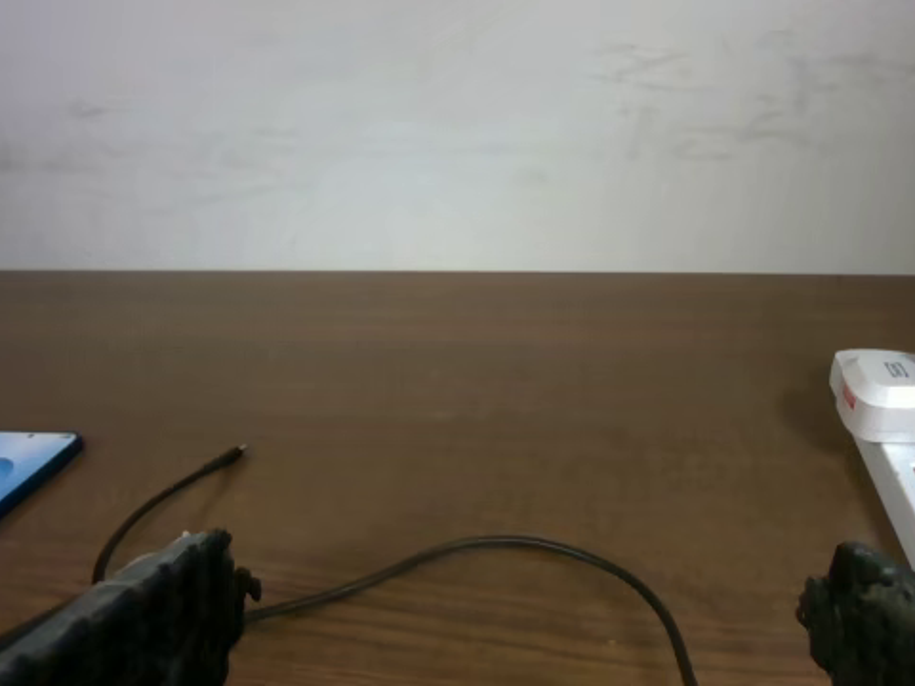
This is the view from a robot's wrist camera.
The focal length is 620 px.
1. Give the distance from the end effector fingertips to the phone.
0.449 m
